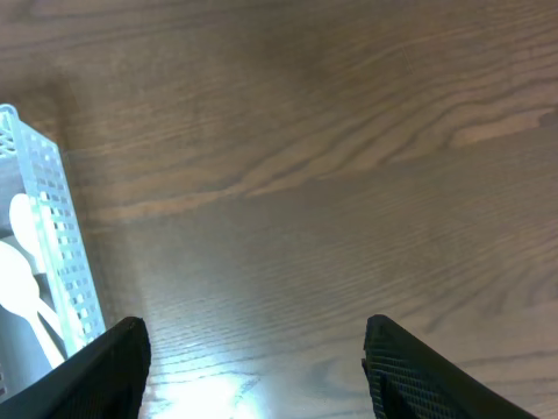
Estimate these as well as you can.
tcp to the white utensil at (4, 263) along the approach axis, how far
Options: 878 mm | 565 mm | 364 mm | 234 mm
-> 234 mm
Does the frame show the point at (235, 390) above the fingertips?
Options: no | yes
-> no
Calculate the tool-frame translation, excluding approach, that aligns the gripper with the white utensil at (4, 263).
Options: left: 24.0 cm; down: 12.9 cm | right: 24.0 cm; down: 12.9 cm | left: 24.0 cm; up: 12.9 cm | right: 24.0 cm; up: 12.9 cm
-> left: 24.0 cm; down: 12.9 cm
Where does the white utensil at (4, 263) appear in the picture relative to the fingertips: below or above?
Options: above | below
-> above
